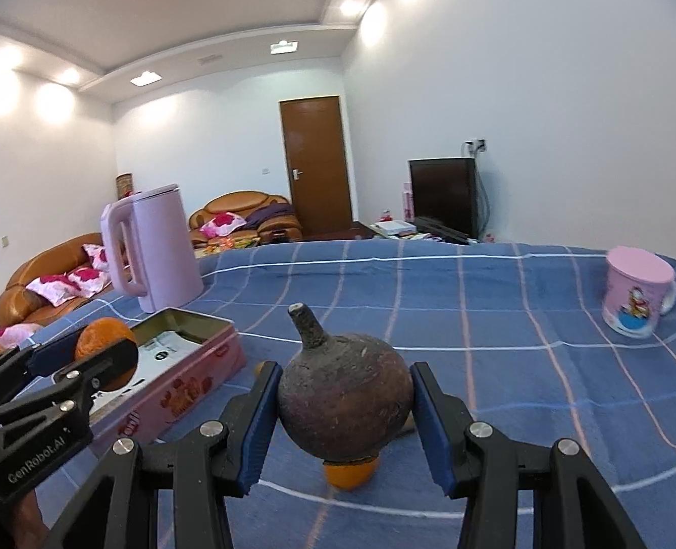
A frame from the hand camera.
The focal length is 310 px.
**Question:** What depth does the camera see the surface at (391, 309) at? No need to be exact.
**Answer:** Roughly 0.4 m.

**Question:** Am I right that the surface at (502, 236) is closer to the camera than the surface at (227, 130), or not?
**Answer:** Yep.

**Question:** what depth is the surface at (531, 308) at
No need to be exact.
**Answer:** Roughly 0.3 m.

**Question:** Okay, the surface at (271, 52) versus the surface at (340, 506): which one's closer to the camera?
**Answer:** The surface at (340, 506).

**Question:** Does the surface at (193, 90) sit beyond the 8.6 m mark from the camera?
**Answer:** Nope.

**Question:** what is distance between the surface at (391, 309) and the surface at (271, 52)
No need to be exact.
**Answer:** Roughly 4.4 m.

